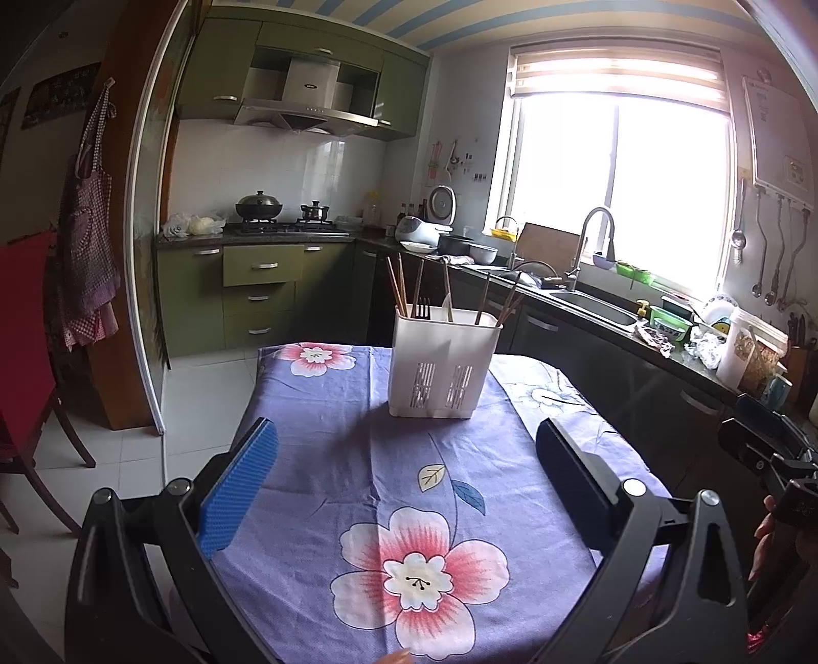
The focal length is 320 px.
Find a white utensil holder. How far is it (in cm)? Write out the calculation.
Location: (441, 360)
Edge pixels: (391, 359), (487, 368)
Size in the image = sqrt((487 - 391)**2 + (368 - 359)**2) = 96 px
Actual size ~ 13.7 cm
Depth = focal length * actual size / size in the image = 320 * 13.7 / 96 = 45.7 cm
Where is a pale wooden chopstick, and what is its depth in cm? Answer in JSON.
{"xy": [413, 305], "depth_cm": 44.6}
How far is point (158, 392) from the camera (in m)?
1.180
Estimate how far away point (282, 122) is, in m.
1.674
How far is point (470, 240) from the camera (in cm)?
159.5
